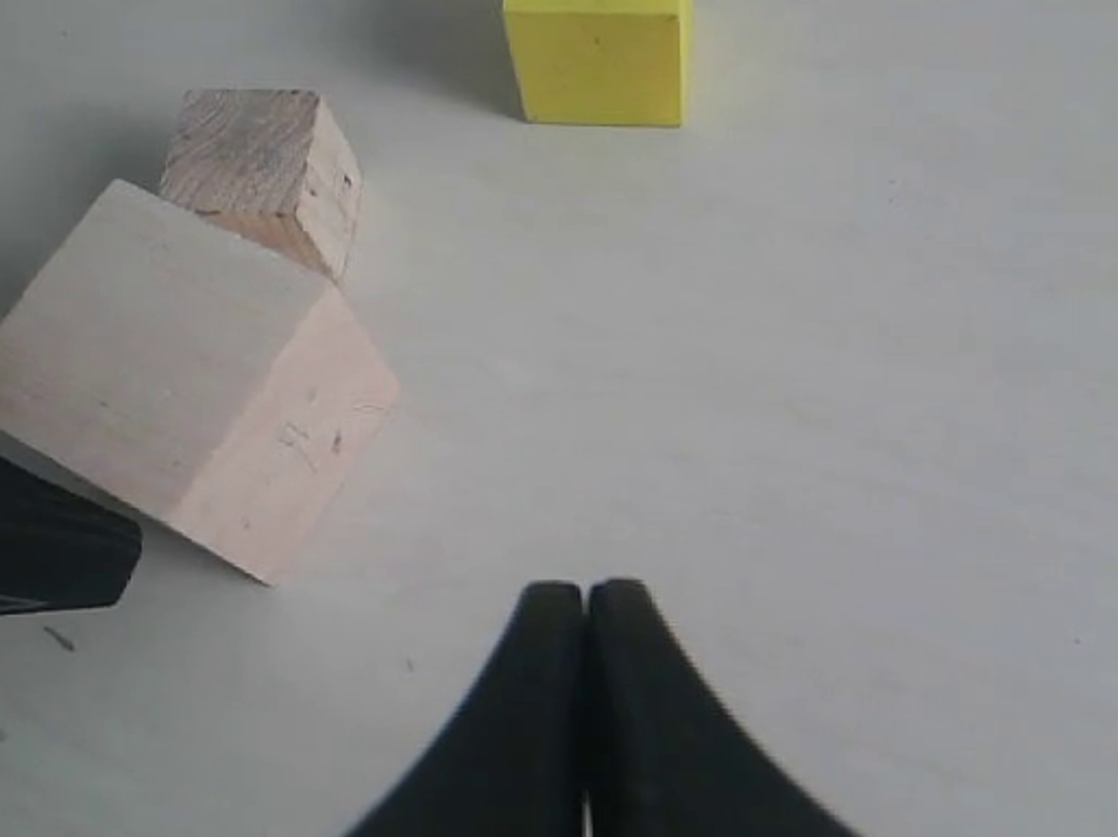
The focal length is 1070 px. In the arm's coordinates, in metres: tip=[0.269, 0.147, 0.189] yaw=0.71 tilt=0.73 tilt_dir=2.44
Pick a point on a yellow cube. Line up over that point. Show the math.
Yellow cube: pixel (598, 1)
Spot straight below the gripper: (653, 730)
Error right in the image ≈ -0.014 m
Error up in the image ≈ 0.229 m
Image right, in the arm's axes = (cos(yaw), sin(yaw)) = (cos(0.71), sin(0.71)) = (0.758, 0.652)
Image up, in the arm's axes = (-sin(yaw), cos(yaw)) = (-0.652, 0.758)
Move = error right * image right + error up * image up = -0.014 * (0.758, 0.652) + 0.229 * (-0.652, 0.758) = (-0.160, 0.164) m
New position = tip + move = (0.269, 0.147) + (-0.160, 0.164) = (0.109, 0.311) m
Distance to move = sqrt((-0.160)^2 + 0.164^2) = 0.229 m
Lined up to begin with (within 0.02 m)? 0.229 >= 0.02, so no
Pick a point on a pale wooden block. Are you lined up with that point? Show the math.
Pale wooden block: pixel (186, 367)
Spot straight below the gripper: (653, 730)
Error right in the image ≈ -0.125 m
Error up in the image ≈ 0.090 m
Image right, in the arm's axes = (cos(yaw), sin(yaw)) = (cos(0.71), sin(0.71)) = (0.758, 0.652)
Image up, in the arm's axes = (-sin(yaw), cos(yaw)) = (-0.652, 0.758)
Move = error right * image right + error up * image up = -0.125 * (0.758, 0.652) + 0.090 * (-0.652, 0.758) = (-0.153, -0.013) m
New position = tip + move = (0.269, 0.147) + (-0.153, -0.013) = (0.116, 0.134) m
Distance to move = sqrt((-0.153)^2 + (-0.013)^2) = 0.154 m
Lined up (within 0.02 m)? 0.154 >= 0.02, so no
